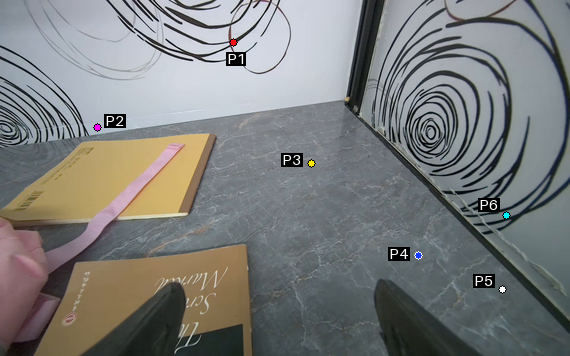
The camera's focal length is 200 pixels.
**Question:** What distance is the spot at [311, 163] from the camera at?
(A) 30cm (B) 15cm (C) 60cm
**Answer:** A

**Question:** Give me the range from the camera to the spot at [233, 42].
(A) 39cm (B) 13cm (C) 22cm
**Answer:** A

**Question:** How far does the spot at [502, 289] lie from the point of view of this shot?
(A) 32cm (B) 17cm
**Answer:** B

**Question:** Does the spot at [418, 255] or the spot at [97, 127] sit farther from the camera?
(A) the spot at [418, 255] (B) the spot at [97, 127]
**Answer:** B

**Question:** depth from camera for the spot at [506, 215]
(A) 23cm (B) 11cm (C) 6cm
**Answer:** A

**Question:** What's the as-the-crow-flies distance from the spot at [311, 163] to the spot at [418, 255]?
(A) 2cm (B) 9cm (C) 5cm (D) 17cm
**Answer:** D

